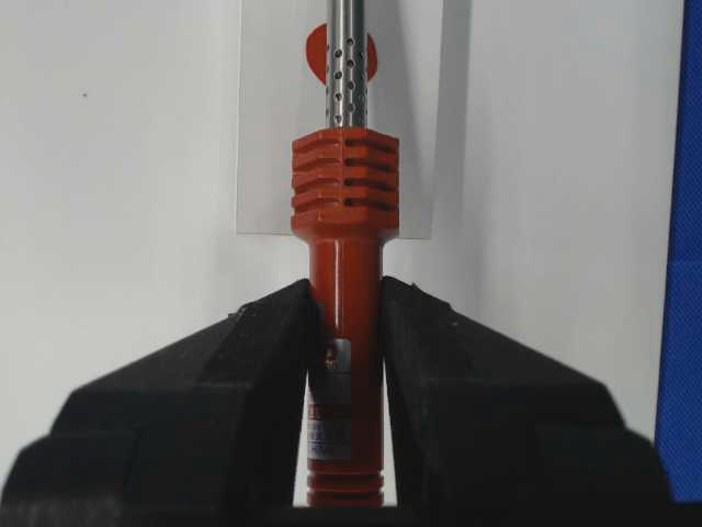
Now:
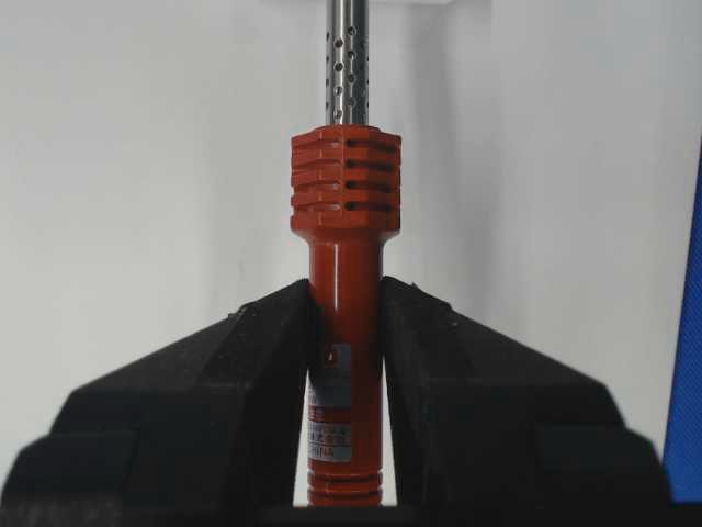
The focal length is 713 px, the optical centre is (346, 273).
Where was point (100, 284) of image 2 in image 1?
hidden
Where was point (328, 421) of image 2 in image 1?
moved
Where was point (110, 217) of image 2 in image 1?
hidden
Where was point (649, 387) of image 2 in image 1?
out of view
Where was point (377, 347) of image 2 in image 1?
moved
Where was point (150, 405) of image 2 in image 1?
on the gripper
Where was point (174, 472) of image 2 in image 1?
on the gripper
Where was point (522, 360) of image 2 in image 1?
on the gripper
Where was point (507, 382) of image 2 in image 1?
on the gripper
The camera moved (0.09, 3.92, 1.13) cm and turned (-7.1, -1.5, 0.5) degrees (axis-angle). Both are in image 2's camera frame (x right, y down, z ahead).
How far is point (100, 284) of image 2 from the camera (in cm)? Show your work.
Match in image 1: hidden, so can't triangulate
Estimated depth ≈ 20.8 cm
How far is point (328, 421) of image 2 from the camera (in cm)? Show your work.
Match in image 1: it moved, so can't triangulate
Estimated depth ≈ 14.8 cm
